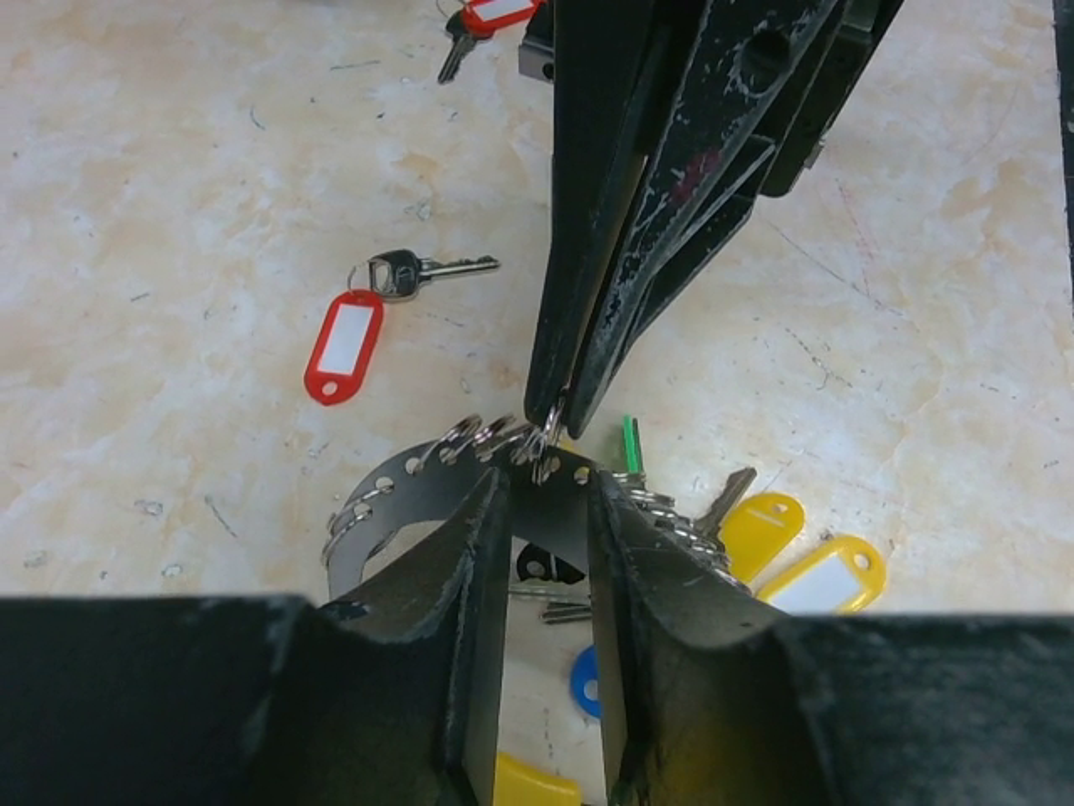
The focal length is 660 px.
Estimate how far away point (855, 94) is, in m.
0.309
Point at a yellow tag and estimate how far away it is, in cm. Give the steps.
Location: (766, 521)
Opposite edges: (735, 508), (779, 552)
Size in the image = sqrt((779 - 735)**2 + (552 - 508)**2) = 62 px
True size ~ 2.0 cm
Depth = focal length * true size / size in the image = 660 * 2.0 / 62 = 21.3 cm
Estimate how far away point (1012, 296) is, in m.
0.259
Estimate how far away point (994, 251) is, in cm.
26.9
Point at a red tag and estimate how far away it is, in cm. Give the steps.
Location: (341, 356)
Opposite edges: (317, 337), (369, 356)
Size in the image = sqrt((369 - 317)**2 + (356 - 337)**2) = 55 px
True size ~ 2.2 cm
Depth = focal length * true size / size in the image = 660 * 2.2 / 55 = 26.4 cm
